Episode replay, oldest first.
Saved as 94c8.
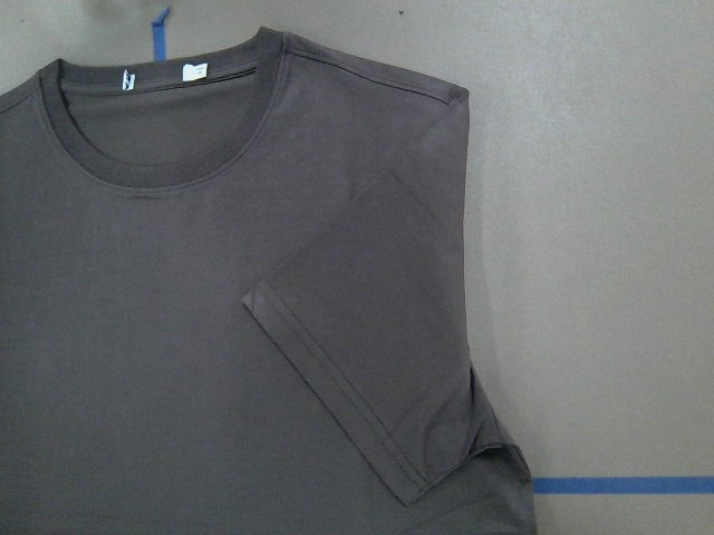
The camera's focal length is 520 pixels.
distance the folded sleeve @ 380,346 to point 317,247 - 8.0cm.
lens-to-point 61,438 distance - 37.3cm.
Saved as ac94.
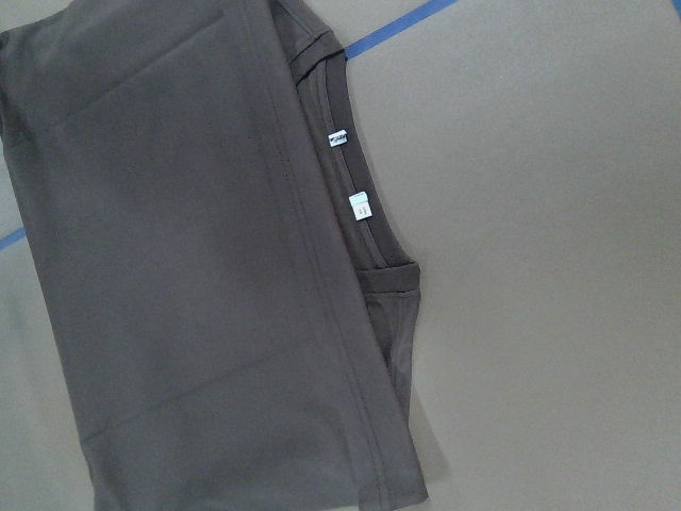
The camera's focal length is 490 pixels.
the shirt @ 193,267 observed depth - 40.9cm.
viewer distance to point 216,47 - 40.2cm.
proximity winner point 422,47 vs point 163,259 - Point 422,47.
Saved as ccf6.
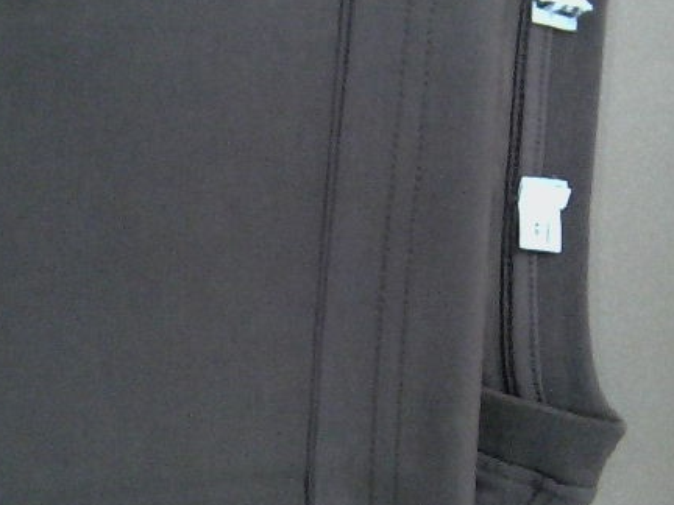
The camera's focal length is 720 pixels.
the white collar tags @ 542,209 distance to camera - 19.0cm.
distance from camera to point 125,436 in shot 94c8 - 36.6cm.
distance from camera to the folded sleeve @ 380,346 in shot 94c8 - 34.0cm.
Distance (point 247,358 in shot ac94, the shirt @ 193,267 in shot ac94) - 8.8cm.
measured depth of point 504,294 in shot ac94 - 32.8cm.
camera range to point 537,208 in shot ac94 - 32.1cm.
